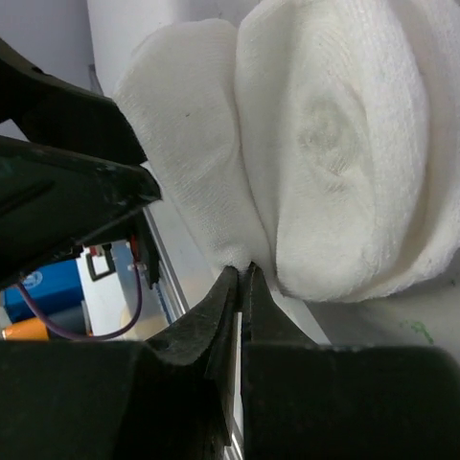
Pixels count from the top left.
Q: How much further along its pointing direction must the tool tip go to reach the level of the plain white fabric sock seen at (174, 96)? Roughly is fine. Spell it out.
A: Twenty-four millimetres
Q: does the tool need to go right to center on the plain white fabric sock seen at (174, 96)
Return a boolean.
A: False
